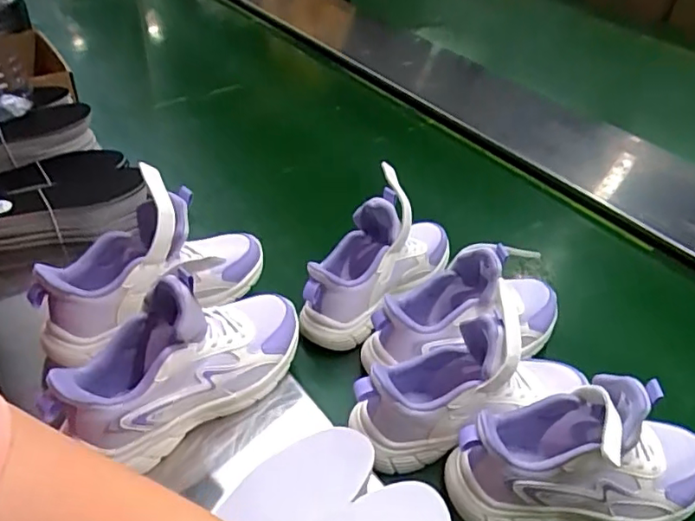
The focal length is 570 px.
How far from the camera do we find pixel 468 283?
632 millimetres

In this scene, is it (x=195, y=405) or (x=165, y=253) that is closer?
(x=195, y=405)

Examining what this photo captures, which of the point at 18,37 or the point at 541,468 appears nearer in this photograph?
the point at 541,468

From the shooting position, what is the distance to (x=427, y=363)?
55.4 cm

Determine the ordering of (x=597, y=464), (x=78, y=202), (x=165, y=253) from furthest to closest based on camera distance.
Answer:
(x=78, y=202), (x=165, y=253), (x=597, y=464)

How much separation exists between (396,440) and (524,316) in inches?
8.72

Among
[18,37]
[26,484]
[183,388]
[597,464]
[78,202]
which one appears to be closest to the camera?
[26,484]

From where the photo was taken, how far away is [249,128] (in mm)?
1198

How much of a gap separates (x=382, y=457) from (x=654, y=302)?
463mm

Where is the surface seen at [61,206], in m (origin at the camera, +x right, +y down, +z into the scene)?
(-0.356, -0.067, 0.729)

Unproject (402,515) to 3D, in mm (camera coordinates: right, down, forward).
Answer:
(44, 203, 455)

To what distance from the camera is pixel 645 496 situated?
0.492 m

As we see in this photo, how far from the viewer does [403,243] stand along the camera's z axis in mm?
671

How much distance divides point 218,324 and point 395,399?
182 millimetres

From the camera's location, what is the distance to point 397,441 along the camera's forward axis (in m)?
0.536

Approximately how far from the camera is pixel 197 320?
50.2 centimetres

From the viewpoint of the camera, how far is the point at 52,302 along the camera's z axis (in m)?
0.556

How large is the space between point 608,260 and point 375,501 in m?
0.558

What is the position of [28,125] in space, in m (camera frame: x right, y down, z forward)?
(-0.440, -0.187, 0.810)

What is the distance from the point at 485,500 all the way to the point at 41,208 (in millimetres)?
602

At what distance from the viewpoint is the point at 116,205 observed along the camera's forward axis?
2.381 ft

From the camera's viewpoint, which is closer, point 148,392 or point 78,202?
point 148,392

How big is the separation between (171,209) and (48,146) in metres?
0.358
